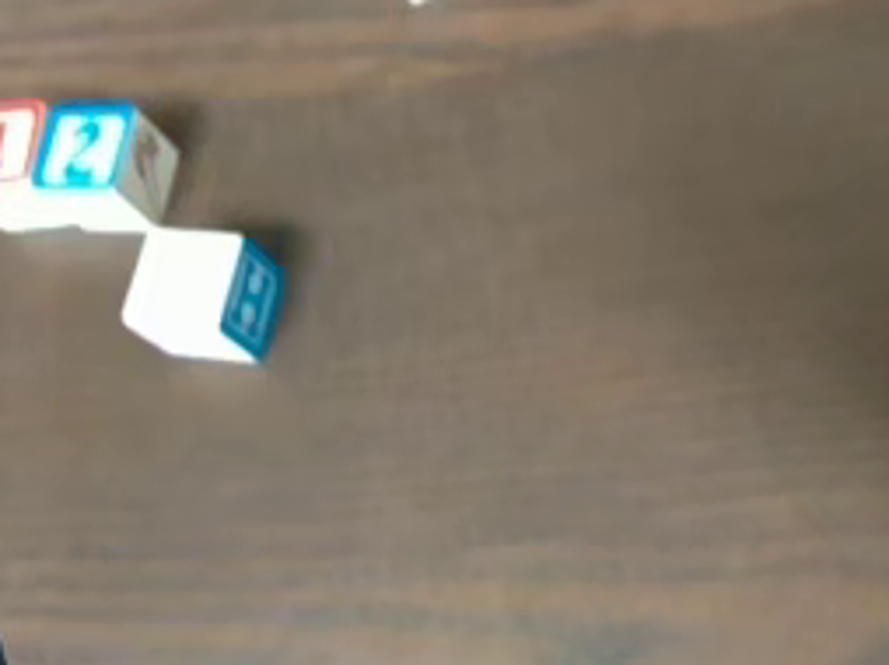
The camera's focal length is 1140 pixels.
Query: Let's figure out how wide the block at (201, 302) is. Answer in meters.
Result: 0.043
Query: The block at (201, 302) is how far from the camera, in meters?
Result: 0.319
